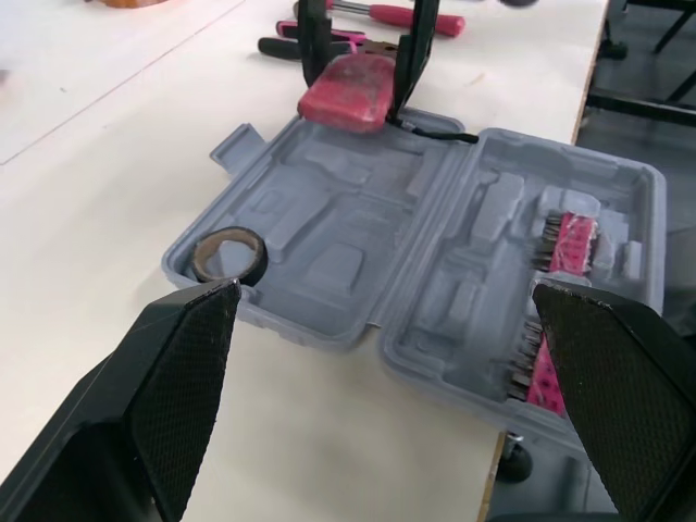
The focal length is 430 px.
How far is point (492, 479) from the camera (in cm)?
18.0
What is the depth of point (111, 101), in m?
0.370
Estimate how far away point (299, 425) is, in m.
0.193
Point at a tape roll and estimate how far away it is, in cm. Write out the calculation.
Pixel: (209, 244)
Endpoints: (193, 252), (266, 258)
Apparent size = sqrt((266 - 193)**2 + (258 - 252)**2) = 73 px
True size ~ 4.3 cm
Distance from the camera = focal length * true size / apparent size = 430 * 4.3 / 73 = 25.3 cm
